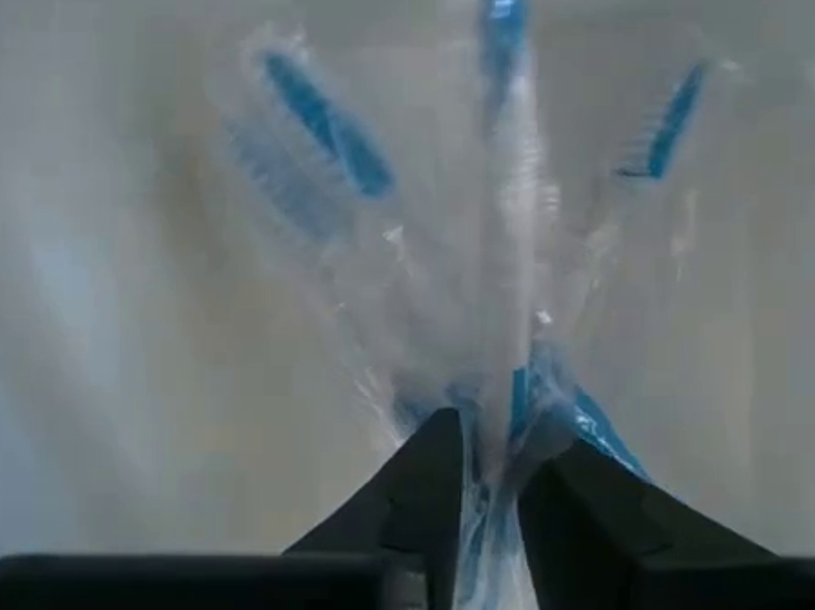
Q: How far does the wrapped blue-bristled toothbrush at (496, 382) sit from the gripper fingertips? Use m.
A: approx. 0.01 meters
